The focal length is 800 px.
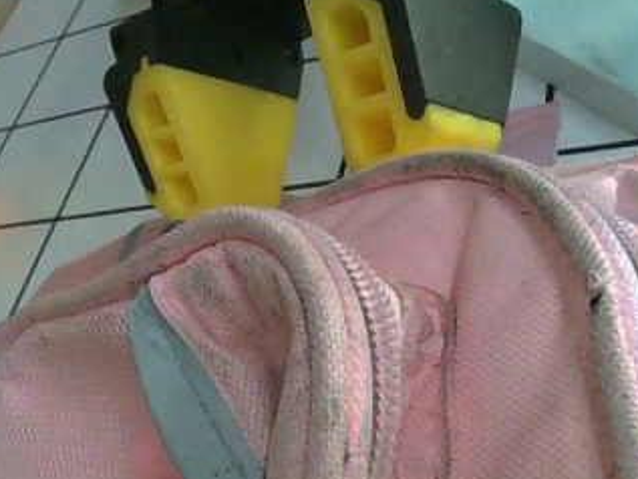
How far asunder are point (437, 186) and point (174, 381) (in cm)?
5.6

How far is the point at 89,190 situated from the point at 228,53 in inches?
11.46

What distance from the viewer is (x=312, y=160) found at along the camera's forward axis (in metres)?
0.427

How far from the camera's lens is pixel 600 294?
0.104m

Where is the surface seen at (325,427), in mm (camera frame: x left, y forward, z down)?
(-1, 85, 21)

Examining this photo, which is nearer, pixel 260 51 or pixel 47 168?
pixel 260 51

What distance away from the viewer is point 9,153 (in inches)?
22.93

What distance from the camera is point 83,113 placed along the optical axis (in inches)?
22.37

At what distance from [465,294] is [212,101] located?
0.430 ft

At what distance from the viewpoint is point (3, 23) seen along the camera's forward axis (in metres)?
0.744

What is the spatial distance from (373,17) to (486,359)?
3.64 inches

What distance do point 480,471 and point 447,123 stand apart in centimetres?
9.5

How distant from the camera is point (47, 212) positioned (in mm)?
513

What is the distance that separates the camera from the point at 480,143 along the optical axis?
0.192m

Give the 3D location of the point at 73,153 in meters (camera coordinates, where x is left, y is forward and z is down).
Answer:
(0.167, 0.541, -0.057)

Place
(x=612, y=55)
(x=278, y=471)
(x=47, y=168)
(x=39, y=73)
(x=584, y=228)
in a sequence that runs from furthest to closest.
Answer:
(x=39, y=73), (x=47, y=168), (x=612, y=55), (x=584, y=228), (x=278, y=471)

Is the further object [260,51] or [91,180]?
[91,180]

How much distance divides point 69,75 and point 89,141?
0.101 metres

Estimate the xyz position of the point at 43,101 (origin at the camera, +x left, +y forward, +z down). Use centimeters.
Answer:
(20.9, 60.8, -10.4)

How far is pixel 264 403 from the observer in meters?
0.106

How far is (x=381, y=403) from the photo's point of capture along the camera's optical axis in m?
0.092

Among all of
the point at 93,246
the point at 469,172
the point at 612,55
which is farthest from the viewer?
the point at 93,246
